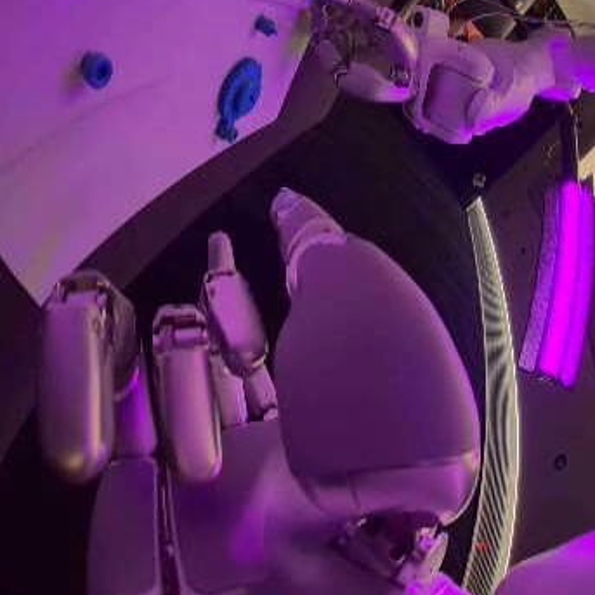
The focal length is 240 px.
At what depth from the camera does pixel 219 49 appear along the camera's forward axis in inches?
5.70

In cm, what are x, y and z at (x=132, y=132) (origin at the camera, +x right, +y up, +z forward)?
(-11.9, 9.5, 12.6)

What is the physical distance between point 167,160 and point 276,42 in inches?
6.47

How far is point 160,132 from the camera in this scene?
0.505 feet

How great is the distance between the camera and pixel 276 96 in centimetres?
30.4

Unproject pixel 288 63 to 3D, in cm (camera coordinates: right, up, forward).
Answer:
(-0.9, 25.9, 25.8)

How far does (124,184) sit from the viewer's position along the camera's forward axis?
15.1 centimetres

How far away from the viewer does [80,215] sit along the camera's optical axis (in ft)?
0.402

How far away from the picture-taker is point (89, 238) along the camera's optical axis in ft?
0.475

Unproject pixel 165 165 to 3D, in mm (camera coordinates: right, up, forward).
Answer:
(-128, 103, 191)

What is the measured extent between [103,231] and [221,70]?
0.522 feet

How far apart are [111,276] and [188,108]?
17.1cm

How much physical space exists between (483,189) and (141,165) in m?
2.745

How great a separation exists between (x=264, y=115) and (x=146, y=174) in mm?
218

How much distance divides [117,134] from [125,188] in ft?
0.165

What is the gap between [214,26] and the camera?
0.121m

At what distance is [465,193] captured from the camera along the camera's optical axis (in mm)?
1947

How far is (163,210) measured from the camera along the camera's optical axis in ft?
0.808
